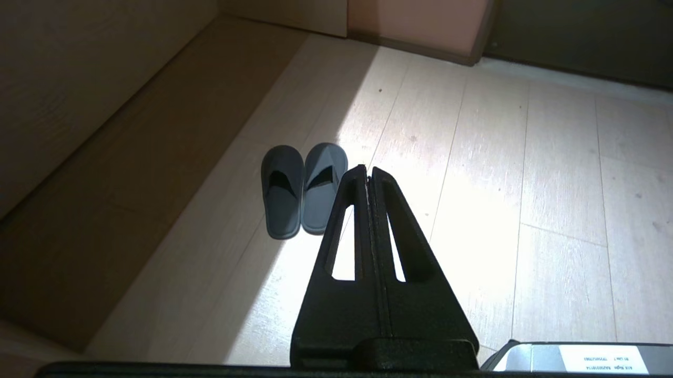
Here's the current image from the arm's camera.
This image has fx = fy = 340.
Give an estimate of the distance between the spot at pixel (x=616, y=84) and the slippers at (x=308, y=189).
Options: 182.1 cm | 107.5 cm
-> 107.5 cm
Please tell me the depth of the slippers at (x=308, y=189) as seen from the camera.
Options: 44.8 cm | 23.5 cm | 85.4 cm
-> 85.4 cm
I'd like the distance from the camera to the spot at pixel (x=410, y=166).
Options: 48.7 cm | 91.9 cm
-> 91.9 cm
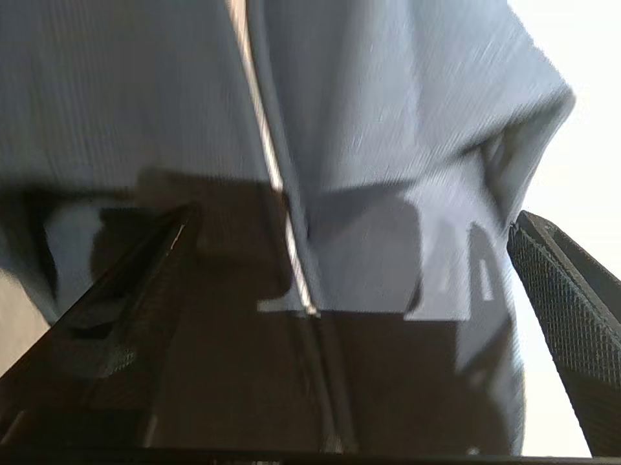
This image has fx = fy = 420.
Give an estimate of the distance between the spot at pixel (x=288, y=59) and the slippers at (x=359, y=97).
Options: 4.3 cm | 0.5 cm | 2.0 cm | 1.0 cm
-> 2.0 cm
Please tell me the depth of the slippers at (x=359, y=97) as seen from the camera.
Options: 10.0 cm | 20.9 cm | 43.7 cm
-> 10.0 cm
I'd like the distance from the camera to the spot at pixel (x=551, y=197).
Options: 17.8 cm | 33.1 cm | 61.5 cm | 9.6 cm
-> 17.8 cm
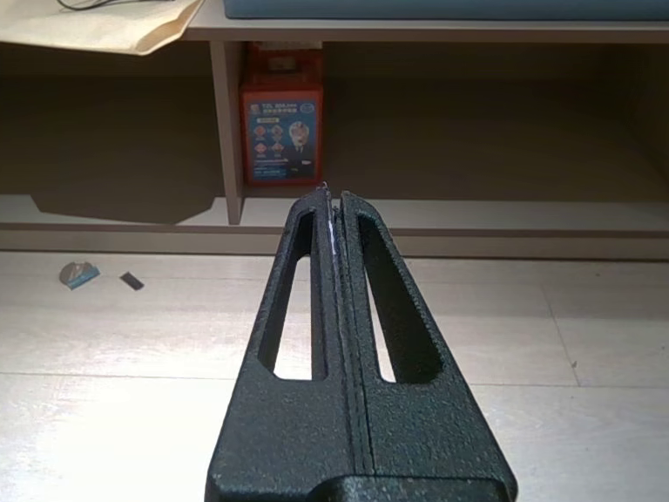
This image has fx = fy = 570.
Give an estimate of the distance between the shoe shelf at (x=464, y=214) and the spot at pixel (x=494, y=12).
Options: 17.0 cm | 8.0 cm | 36.0 cm
-> 36.0 cm
Please tell me the depth of the spot at pixel (x=639, y=98) as seen from the camera.
Options: 233.9 cm | 27.0 cm | 113.9 cm | 55.5 cm
-> 113.9 cm
I'd like the distance from the camera to the shoe shelf at (x=464, y=214).
Options: 164.9 cm | 274.9 cm | 458.4 cm | 98.9 cm
-> 98.9 cm
